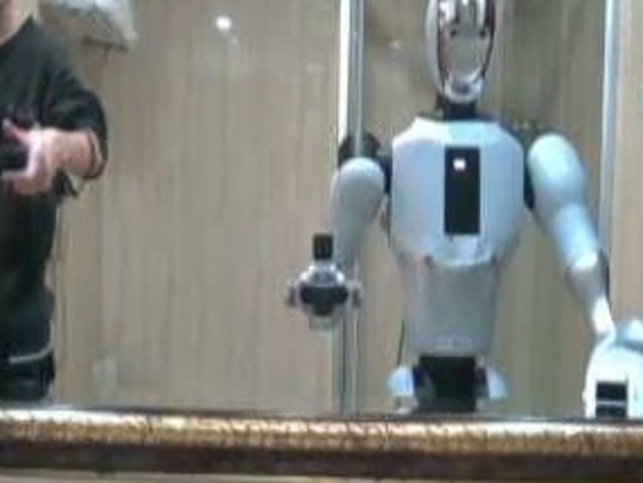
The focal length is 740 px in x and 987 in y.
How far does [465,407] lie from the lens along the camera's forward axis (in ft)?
5.197

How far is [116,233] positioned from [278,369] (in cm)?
78.0

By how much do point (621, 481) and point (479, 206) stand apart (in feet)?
2.732

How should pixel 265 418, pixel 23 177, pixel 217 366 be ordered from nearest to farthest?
pixel 265 418 < pixel 23 177 < pixel 217 366

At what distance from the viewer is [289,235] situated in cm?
298.9

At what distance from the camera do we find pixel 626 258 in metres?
2.278

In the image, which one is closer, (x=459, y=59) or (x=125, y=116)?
(x=459, y=59)

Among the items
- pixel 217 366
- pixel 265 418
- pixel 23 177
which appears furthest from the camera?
pixel 217 366

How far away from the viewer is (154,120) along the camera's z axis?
9.888 feet

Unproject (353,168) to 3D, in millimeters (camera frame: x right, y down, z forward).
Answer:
(68, -117, 1579)

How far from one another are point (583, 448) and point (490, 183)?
854 mm

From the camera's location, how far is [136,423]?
76.1 cm

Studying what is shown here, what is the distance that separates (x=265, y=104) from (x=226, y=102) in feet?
0.513

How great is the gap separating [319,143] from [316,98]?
0.461 ft

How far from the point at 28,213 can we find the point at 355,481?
3.838 ft

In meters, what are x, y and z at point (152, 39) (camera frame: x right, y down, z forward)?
(-0.687, -0.615, 3.024)

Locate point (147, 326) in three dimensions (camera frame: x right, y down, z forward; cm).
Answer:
(-70.6, 25.9, 298.7)

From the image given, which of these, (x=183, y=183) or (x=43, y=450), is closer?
(x=43, y=450)

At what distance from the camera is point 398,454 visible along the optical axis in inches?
30.40

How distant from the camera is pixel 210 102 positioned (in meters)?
3.019

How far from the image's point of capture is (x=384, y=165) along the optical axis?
160.6cm

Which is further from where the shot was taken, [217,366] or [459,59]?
[217,366]

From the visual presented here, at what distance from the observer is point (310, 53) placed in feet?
9.939
